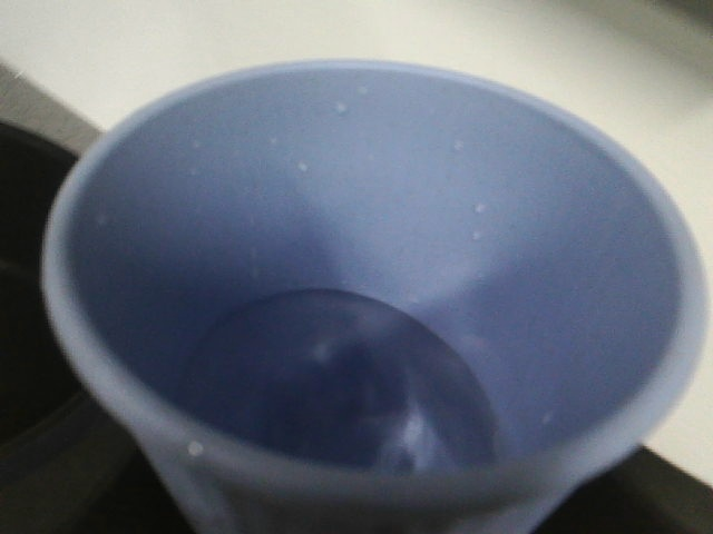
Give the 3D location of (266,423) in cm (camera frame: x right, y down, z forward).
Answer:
(-1.4, 2.7, 8.7)

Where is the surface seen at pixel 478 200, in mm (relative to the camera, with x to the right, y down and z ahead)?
(25, -10, 107)

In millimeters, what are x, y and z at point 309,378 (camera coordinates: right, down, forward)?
(-11, 32, 141)

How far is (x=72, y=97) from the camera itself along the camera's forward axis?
48.0 cm

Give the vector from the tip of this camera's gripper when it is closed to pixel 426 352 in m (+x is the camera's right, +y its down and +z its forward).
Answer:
(0.015, -0.008, 0.019)

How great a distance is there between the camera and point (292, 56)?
0.372m

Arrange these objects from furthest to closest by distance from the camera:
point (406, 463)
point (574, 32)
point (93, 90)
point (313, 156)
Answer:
1. point (93, 90)
2. point (574, 32)
3. point (406, 463)
4. point (313, 156)

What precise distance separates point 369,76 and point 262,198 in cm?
3.3

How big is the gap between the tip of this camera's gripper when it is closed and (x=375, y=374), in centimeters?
2.5

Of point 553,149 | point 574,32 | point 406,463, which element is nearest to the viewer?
point 553,149

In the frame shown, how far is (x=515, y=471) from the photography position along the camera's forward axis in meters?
0.073

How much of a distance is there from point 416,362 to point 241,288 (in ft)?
0.155

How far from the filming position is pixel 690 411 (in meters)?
0.367

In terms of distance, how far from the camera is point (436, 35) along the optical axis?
0.326m

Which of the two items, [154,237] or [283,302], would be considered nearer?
[154,237]

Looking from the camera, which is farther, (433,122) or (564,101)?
(564,101)

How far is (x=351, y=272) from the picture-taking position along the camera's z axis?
132mm

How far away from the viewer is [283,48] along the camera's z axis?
37.2 centimetres

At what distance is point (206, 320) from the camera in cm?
11.7

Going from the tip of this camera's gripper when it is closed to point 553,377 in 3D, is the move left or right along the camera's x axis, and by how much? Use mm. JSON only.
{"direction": "right", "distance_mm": 32}

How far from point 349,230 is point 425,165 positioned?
24mm

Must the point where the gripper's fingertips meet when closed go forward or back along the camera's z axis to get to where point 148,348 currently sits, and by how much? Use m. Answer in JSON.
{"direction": "back", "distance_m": 0.019}

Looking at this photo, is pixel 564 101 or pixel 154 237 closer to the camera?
pixel 154 237

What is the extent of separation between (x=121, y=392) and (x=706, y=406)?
15.77 inches

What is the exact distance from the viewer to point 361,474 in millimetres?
59

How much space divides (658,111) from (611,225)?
25.4 centimetres

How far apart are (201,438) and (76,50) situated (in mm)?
473
